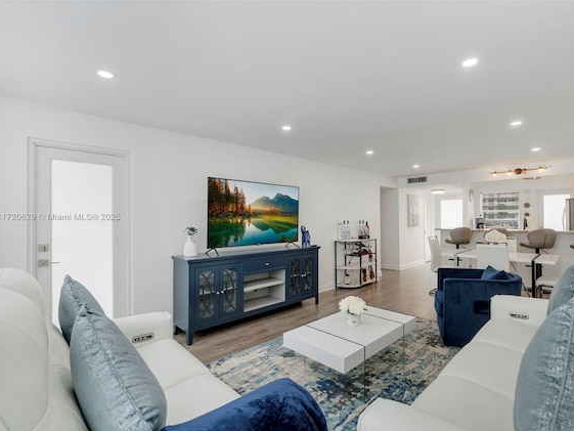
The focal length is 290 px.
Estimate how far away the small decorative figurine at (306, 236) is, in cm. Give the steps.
Edge pixels: (304, 225), (306, 247)
Real span ≈ 35.8 cm
Span in pixels = sqrt((306 - 304)^2 + (247 - 225)^2) = 22 px
Depth = focal length * real span / span in pixels = 290 * 35.8 / 22 = 471.9 cm
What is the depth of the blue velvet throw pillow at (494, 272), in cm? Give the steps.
Edge pixels: (480, 276), (508, 276)
Real span ≈ 27.8 cm
Span in pixels = 508 - 480 = 28 px
Depth = focal length * real span / span in pixels = 290 * 27.8 / 28 = 287.9 cm
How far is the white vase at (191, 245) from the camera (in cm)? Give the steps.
Edge pixels: (189, 236), (189, 257)
Real span ≈ 24.0 cm
Span in pixels = 257 - 236 = 21 px
Depth = focal length * real span / span in pixels = 290 * 24.0 / 21 = 331.4 cm
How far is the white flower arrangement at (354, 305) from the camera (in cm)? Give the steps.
Edge pixels: (338, 303), (367, 308)
Real span ≈ 25.2 cm
Span in pixels = sqrt((367 - 338)^2 + (308 - 303)^2) = 29 px
Depth = focal length * real span / span in pixels = 290 * 25.2 / 29 = 252.0 cm
